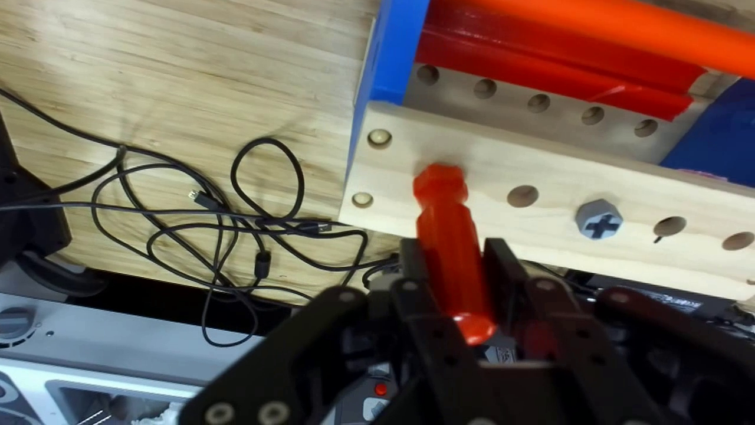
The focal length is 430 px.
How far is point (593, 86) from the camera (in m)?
0.29
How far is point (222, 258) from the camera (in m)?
0.43
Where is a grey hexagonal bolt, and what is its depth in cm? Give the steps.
Position in the image: (598, 217)
Edge pixels: (579, 227), (618, 212)
Apparent span = √((618 - 579)² + (227 - 212)²) = 42 px
Physical span ≈ 1.9 cm
Distance from the camera = focal length × physical span / apparent span = 430 × 1.9 / 42 = 19.5 cm
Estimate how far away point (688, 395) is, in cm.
10.4
